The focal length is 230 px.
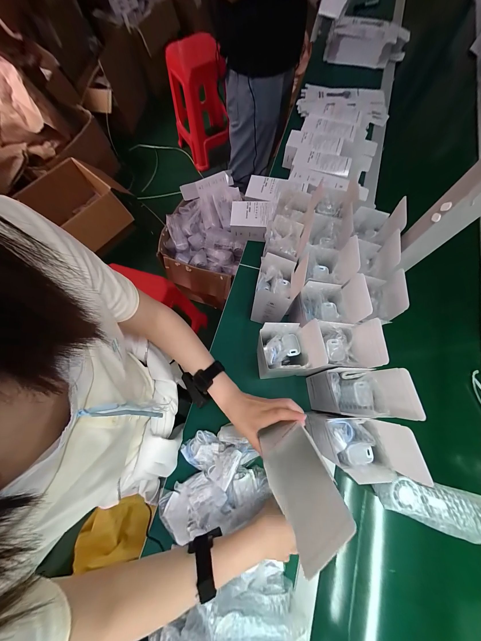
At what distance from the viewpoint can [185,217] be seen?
3.676 feet

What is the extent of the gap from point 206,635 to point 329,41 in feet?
5.415

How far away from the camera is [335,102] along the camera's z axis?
2.610 ft

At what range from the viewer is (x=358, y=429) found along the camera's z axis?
363 millimetres

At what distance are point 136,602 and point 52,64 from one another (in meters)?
2.508

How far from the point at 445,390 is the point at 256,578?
704 millimetres

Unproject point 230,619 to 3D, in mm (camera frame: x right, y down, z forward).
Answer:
(-15, 438, 332)

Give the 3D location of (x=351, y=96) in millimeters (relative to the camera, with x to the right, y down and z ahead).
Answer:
(397, -807, 813)

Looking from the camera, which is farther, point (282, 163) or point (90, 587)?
point (282, 163)

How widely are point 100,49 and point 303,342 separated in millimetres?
2780

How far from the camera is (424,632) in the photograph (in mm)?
588

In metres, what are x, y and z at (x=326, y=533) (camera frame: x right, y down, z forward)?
(0.085, 0.212, 0.224)

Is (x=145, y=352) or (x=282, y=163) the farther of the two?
(x=282, y=163)

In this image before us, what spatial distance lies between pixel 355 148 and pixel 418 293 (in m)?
0.467

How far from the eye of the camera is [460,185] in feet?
0.945

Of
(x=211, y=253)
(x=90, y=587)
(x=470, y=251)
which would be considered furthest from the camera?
(x=211, y=253)

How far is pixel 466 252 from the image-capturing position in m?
0.521

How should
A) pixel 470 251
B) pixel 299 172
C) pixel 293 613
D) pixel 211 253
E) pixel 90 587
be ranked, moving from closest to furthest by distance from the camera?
pixel 90 587
pixel 293 613
pixel 470 251
pixel 299 172
pixel 211 253

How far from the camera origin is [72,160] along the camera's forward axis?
52.88 inches

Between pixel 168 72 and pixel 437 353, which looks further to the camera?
pixel 168 72

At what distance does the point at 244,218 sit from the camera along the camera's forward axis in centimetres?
59.5

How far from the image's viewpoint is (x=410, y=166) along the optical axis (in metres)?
1.138

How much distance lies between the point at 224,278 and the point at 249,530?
0.840 m
